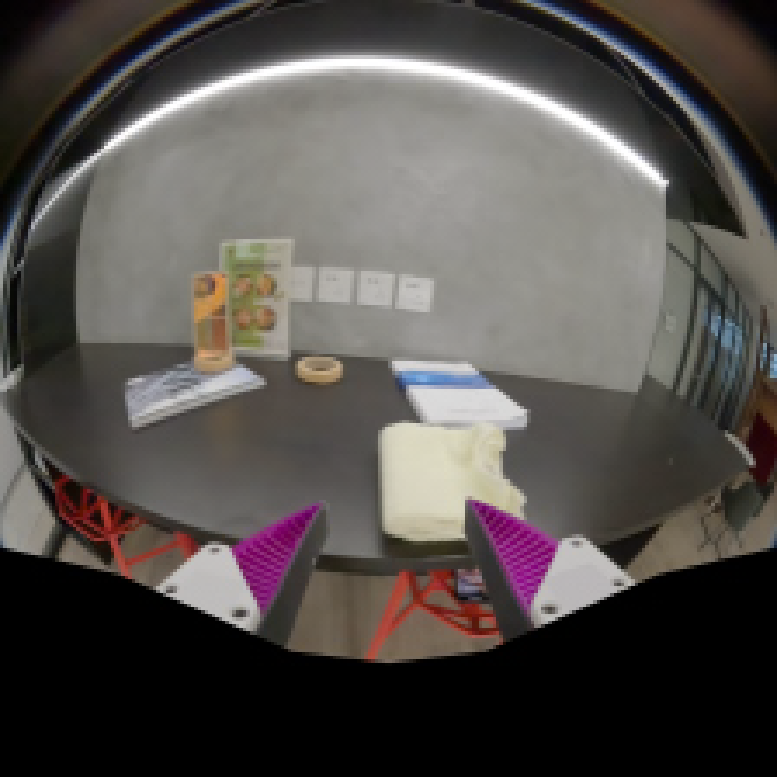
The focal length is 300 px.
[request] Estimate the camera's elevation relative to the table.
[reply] It's 0.272 meters up.
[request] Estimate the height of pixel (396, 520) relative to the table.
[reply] It's 0.030 meters up.
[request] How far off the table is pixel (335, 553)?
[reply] Its height is 0.000 meters.
